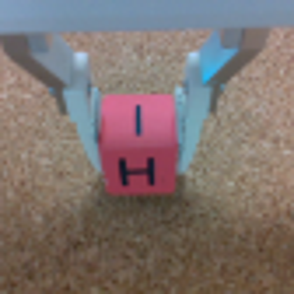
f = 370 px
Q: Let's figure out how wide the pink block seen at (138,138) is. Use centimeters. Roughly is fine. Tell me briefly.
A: roughly 3 centimetres
